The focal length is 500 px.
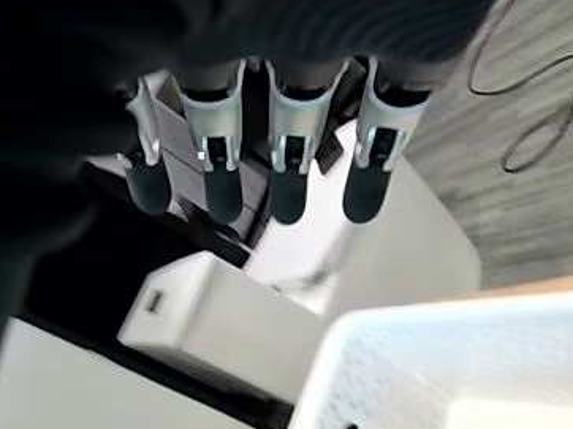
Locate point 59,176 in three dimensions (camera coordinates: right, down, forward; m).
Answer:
(-0.038, -0.006, 0.083)

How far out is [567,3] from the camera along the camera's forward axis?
1495 millimetres

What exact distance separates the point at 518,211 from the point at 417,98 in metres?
1.160

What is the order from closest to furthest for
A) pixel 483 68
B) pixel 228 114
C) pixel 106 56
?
pixel 106 56
pixel 228 114
pixel 483 68

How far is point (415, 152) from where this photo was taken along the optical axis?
1.660m

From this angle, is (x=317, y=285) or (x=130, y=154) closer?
(x=130, y=154)

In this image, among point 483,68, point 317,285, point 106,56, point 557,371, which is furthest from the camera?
point 483,68

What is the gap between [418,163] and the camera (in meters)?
1.619

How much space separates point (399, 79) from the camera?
146 millimetres

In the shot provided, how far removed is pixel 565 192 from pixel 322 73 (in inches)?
45.27

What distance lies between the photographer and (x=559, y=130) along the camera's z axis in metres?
1.253

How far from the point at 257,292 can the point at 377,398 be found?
40.3cm

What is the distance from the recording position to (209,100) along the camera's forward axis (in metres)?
0.161

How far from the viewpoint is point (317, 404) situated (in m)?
0.403

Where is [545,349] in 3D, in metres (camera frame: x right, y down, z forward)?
(0.176, 0.093, 0.350)

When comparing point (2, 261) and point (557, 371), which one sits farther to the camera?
point (557, 371)

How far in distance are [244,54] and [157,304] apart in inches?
32.36

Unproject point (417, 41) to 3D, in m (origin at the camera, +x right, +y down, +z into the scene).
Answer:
(0.026, -0.034, 0.109)

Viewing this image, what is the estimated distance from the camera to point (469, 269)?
115.4 cm

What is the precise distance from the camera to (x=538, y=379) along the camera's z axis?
1.262 feet

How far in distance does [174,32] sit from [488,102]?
159.6cm

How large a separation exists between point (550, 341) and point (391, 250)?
0.667m

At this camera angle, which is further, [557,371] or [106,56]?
[557,371]
